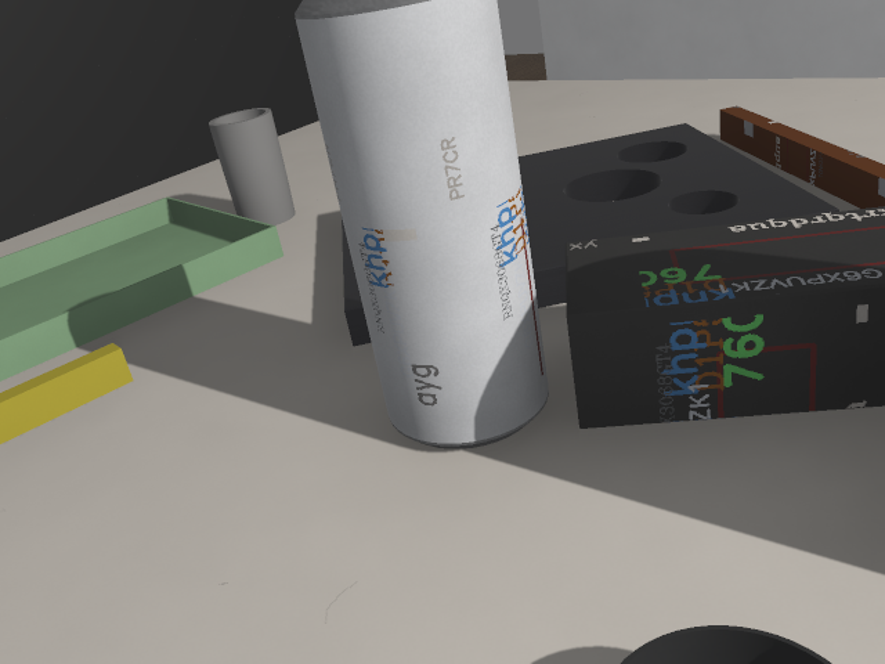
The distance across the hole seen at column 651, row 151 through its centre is 36 millimetres.
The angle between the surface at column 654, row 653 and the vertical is 3 deg.
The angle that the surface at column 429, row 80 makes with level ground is 90 deg.
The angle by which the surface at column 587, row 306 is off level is 1 deg.
